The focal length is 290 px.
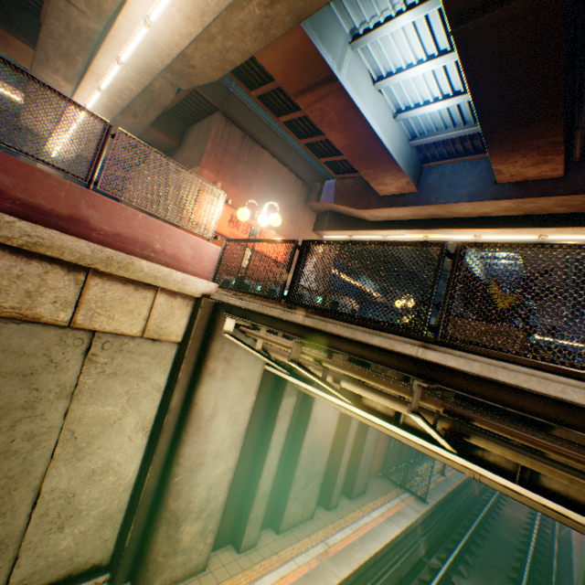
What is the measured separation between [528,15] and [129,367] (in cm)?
1139

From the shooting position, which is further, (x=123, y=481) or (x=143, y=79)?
(x=143, y=79)

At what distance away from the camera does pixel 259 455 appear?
7.74m

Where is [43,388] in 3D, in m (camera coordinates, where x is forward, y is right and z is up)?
(4.81, -4.10, -1.59)

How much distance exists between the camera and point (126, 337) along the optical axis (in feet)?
18.3

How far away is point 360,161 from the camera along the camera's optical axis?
44.4ft

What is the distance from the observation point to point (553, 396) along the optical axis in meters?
2.62

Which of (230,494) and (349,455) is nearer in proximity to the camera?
(230,494)

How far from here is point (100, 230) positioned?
205 inches

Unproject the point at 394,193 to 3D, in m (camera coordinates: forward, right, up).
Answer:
(15.47, 5.39, 5.24)

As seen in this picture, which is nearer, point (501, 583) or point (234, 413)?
point (234, 413)

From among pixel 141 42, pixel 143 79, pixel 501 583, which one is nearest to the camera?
pixel 141 42

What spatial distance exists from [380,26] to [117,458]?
13131mm

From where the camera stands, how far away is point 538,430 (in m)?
3.44

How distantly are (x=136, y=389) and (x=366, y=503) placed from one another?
10190 millimetres

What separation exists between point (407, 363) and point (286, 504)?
7.31m

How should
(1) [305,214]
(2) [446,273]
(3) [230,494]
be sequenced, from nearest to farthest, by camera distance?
(3) [230,494], (1) [305,214], (2) [446,273]

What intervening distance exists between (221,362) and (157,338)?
139 cm

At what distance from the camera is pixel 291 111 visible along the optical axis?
14102 mm

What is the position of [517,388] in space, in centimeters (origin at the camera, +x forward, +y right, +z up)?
(280, 216, -92)

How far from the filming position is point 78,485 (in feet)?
17.6

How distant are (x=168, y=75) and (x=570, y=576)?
2481 cm

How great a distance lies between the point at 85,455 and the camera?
5.39 meters
